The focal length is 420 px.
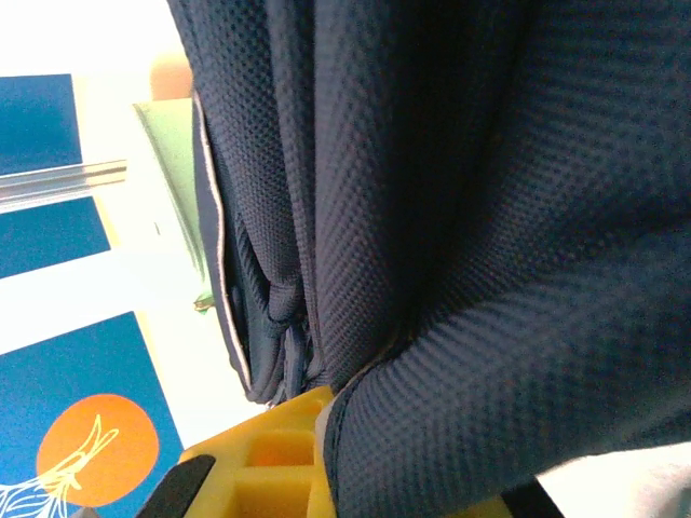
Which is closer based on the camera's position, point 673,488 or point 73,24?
point 673,488

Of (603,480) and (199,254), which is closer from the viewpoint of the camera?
(603,480)

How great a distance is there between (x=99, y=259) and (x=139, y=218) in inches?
6.20

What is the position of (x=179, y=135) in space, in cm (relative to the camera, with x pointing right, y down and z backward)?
(-17.7, -13.3, -45.9)

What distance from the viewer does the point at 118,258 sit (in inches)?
27.89

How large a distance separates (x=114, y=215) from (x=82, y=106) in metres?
0.24

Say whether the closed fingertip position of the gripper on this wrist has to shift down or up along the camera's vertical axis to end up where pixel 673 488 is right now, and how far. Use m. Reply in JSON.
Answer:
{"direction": "down", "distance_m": 0.068}

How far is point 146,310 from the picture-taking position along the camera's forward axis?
0.71 meters

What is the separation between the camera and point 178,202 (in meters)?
0.43

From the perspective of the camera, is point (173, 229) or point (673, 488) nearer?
point (673, 488)

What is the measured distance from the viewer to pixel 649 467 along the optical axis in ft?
0.63

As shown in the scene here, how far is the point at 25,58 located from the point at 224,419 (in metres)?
0.59

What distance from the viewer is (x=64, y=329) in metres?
0.65

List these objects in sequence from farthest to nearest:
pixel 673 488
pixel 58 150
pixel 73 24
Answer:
pixel 58 150 → pixel 73 24 → pixel 673 488

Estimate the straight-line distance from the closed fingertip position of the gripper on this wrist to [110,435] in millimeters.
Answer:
710

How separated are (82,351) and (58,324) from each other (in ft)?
0.18

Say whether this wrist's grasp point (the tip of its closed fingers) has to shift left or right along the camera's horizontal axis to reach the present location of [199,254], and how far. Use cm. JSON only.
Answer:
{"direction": "left", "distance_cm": 14.8}

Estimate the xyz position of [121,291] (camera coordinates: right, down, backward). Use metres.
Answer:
(-0.367, 0.058, -0.701)

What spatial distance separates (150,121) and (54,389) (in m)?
0.45

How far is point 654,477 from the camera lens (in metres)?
0.19

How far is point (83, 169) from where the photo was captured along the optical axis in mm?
688

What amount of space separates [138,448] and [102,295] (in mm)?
253

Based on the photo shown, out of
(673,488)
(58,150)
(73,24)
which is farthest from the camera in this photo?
(58,150)

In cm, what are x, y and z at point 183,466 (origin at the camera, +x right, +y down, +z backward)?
(-2.3, 3.1, -6.1)

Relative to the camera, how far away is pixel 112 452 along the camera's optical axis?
2.130 ft

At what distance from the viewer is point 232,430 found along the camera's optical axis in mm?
72

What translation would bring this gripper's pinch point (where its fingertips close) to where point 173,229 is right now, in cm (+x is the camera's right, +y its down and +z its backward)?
(-18.4, -6.4, -36.1)
